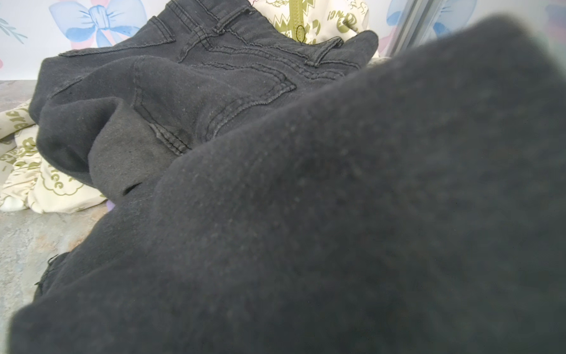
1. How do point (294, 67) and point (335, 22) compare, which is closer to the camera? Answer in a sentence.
It looks like point (294, 67) is nearer.
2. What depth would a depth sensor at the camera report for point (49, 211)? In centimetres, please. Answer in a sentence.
Point (49, 211) sits about 16.5 cm away.
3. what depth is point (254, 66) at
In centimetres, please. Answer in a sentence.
I'd estimate 17.4 cm.
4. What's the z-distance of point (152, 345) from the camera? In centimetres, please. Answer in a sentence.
It's roughly 4.0 cm from the lens.
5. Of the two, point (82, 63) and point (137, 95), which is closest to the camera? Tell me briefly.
Looks like point (137, 95).
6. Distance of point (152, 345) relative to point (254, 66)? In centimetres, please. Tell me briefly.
Looks like 17.7 cm.
